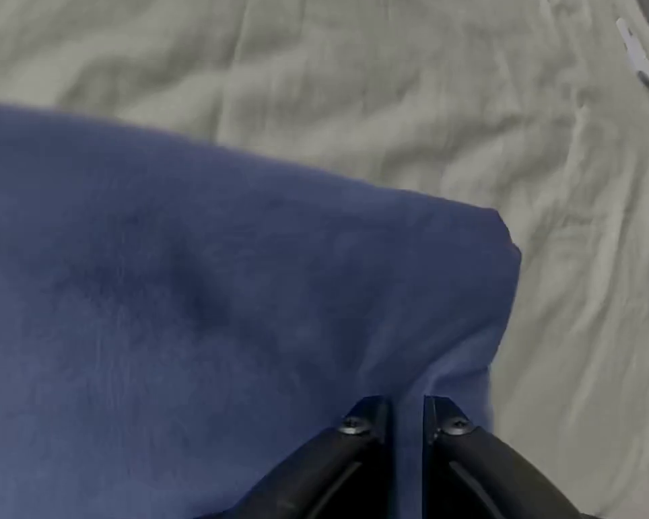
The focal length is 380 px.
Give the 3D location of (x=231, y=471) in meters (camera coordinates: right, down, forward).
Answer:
(-0.033, 0.068, 0.112)

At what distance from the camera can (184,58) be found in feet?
0.47

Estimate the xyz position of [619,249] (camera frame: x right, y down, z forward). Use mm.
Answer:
(236, -5, 246)

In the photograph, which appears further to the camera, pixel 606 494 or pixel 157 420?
pixel 606 494

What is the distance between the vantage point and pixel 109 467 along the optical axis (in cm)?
10.0

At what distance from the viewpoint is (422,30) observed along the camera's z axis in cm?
20.9

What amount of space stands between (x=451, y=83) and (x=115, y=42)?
0.603ft

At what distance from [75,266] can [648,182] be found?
47.9cm

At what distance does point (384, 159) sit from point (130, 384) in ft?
0.46

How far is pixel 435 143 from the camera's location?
0.620 ft

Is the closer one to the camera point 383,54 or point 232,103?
point 232,103

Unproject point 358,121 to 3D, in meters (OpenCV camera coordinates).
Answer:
(0.015, -0.065, 0.172)

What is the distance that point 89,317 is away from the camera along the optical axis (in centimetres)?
10.8

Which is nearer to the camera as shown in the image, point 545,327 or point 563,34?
point 545,327

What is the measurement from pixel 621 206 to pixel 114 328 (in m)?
0.37

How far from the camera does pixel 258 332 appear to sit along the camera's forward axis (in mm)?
124

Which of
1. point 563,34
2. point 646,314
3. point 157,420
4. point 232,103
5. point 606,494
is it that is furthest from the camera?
point 563,34

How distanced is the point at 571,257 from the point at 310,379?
7.59 inches

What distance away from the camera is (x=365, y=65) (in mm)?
182

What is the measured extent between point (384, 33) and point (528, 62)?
0.15 metres

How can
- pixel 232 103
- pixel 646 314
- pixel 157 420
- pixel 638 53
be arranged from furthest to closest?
pixel 638 53
pixel 646 314
pixel 232 103
pixel 157 420

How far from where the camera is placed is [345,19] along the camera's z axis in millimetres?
185

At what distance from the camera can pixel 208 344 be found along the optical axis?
11.9cm
